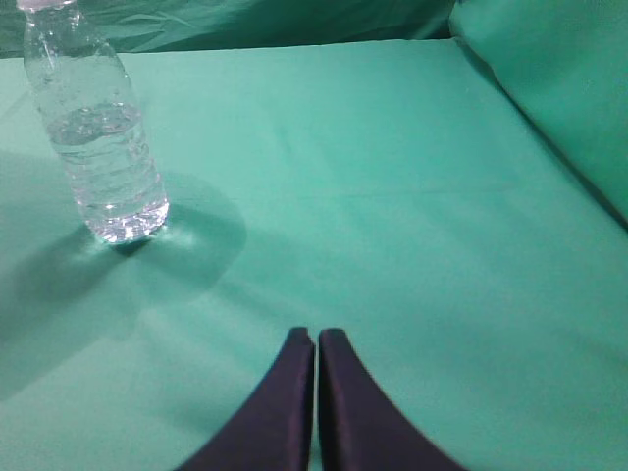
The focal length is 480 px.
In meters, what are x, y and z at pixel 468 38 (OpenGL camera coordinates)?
(0.177, 0.209, -0.565)

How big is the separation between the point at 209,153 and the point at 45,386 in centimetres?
23.7

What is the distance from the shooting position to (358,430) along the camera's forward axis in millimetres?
74

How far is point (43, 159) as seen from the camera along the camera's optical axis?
44.2 centimetres

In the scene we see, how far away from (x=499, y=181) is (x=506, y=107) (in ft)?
0.422

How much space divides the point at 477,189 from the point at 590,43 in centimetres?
13.3

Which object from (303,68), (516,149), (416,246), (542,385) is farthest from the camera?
(303,68)

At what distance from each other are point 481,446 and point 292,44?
57.7 centimetres

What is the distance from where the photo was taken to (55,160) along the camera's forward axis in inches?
17.39

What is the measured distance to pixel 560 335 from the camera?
0.265m

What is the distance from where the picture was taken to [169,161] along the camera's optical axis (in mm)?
431

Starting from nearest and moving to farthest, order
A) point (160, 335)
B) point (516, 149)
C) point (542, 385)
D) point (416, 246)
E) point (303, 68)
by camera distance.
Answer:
point (542, 385) < point (160, 335) < point (416, 246) < point (516, 149) < point (303, 68)

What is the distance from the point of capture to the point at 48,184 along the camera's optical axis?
1.345 ft

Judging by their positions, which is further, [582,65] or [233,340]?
[582,65]

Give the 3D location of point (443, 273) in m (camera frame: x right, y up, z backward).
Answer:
(0.080, -0.035, -0.305)

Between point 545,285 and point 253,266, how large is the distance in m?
0.182

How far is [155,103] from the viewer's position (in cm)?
52.7

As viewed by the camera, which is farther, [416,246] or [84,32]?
[416,246]

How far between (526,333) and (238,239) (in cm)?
19.3

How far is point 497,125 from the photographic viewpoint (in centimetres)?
44.6

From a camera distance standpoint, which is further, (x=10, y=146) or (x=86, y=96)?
(x=10, y=146)

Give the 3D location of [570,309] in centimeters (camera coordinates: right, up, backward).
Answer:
(14.6, -5.2, -27.8)

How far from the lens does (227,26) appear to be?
0.653 metres
